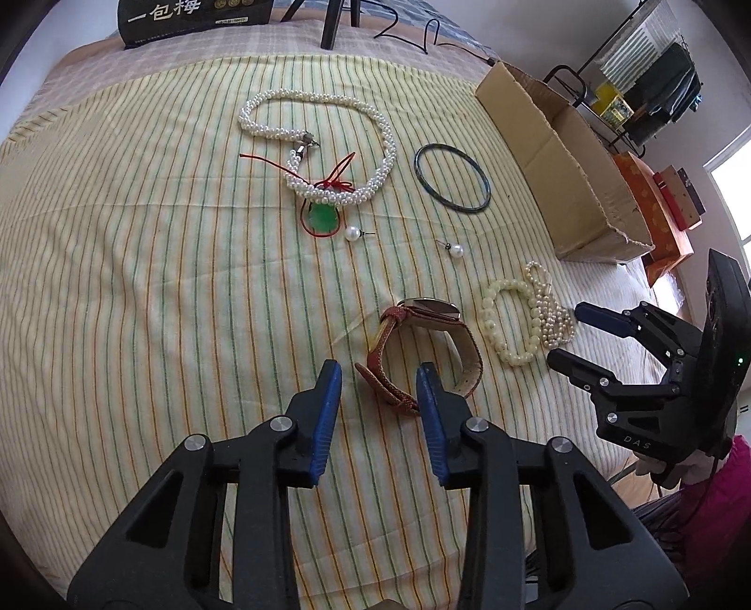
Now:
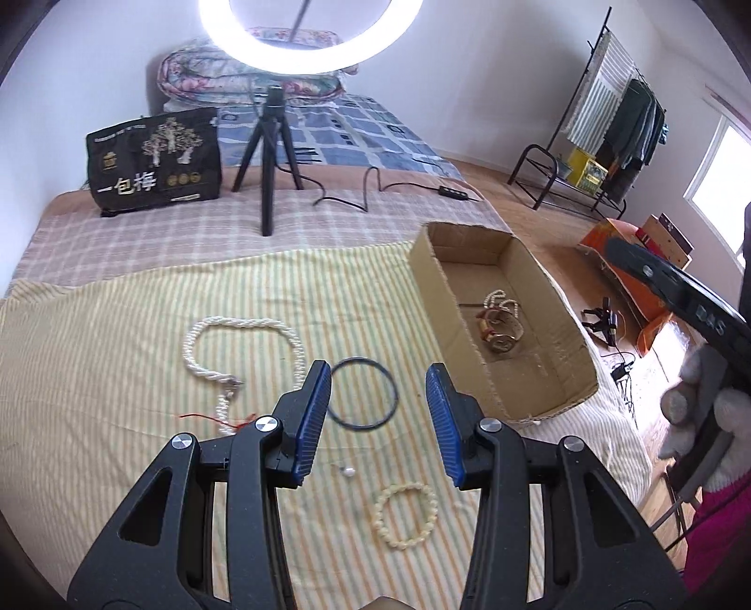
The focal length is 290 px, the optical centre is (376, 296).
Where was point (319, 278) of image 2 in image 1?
[395, 81]
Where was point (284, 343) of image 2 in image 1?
[365, 119]
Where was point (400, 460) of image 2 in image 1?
[502, 252]
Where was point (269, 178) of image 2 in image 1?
[339, 0]
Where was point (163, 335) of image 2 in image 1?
[210, 107]
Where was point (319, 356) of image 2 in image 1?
[405, 135]
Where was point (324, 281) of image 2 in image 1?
[400, 84]
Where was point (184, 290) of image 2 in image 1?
[238, 74]
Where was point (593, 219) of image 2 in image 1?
[610, 153]
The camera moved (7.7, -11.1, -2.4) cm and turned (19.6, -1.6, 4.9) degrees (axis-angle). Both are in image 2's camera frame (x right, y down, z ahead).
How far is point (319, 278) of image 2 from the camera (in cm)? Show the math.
Same point in image 1: (395, 81)
Lens distortion: too large to triangulate
Depth: about 32.7 cm
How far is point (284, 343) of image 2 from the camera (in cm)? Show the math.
Same point in image 1: (365, 119)
Lens distortion: too large to triangulate
Depth: about 26.4 cm
